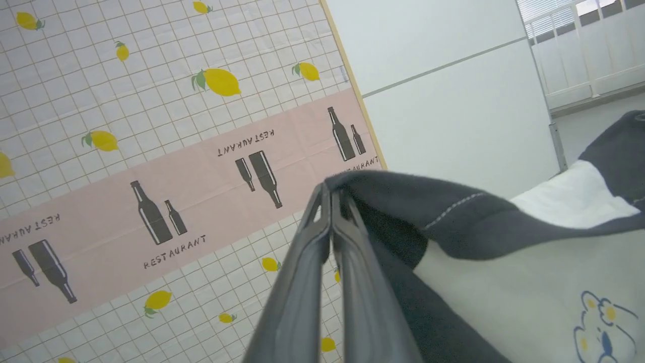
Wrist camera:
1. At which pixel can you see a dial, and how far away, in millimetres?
I'd need a view that shows the dial, and this one doesn't.
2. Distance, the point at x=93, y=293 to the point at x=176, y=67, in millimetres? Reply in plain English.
The distance is about 655 millimetres.
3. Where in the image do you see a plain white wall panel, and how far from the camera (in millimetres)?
x=453, y=101, 1201 millimetres
